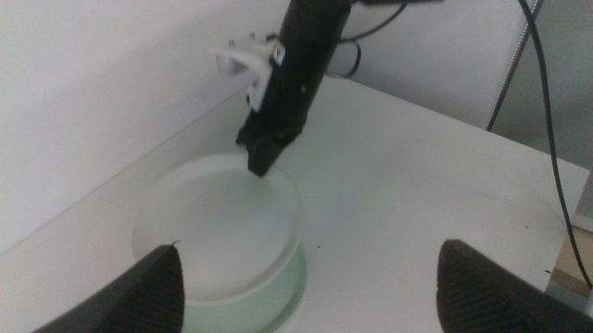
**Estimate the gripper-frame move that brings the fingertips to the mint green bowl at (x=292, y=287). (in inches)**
0.3 left, 10.6 down, 13.9 forward

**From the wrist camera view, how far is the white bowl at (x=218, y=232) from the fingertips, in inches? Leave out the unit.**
15.3

